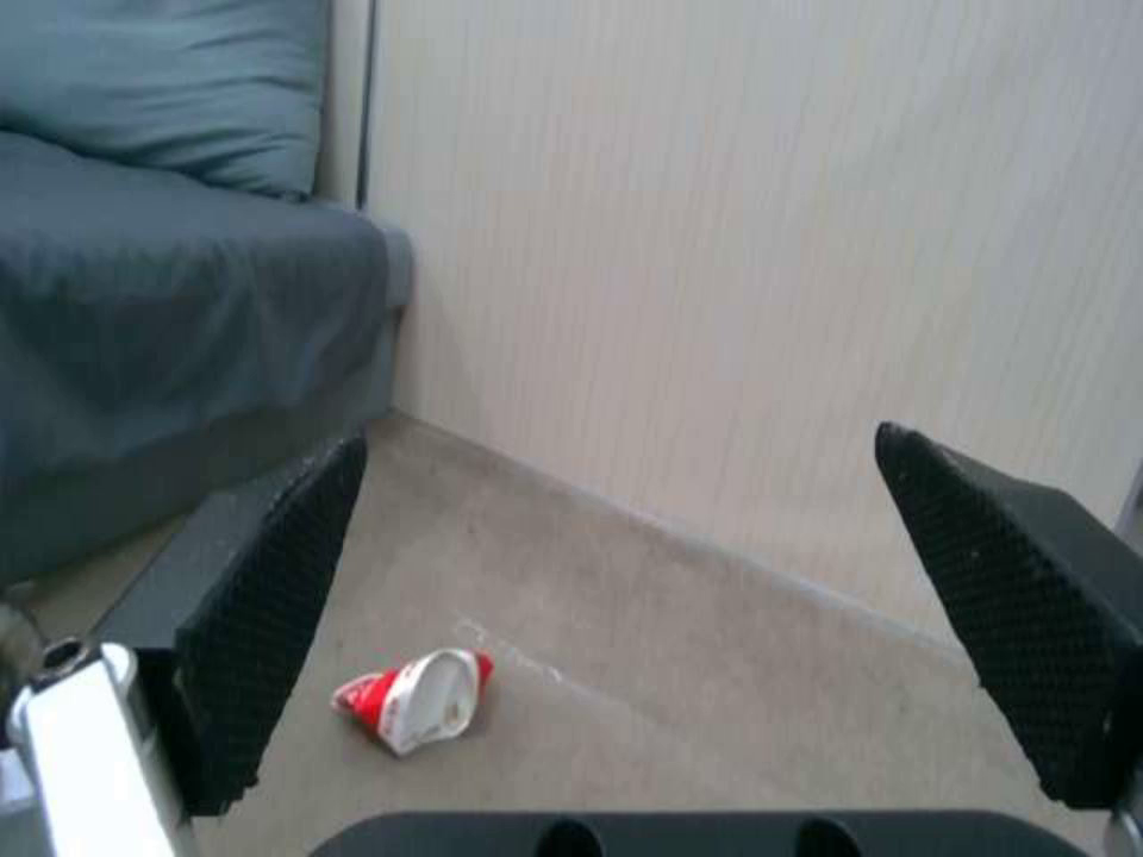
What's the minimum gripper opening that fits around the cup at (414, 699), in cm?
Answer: 8.0 cm
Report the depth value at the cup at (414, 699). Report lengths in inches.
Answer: 21.9 in
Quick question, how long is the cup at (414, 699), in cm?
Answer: 13.4 cm
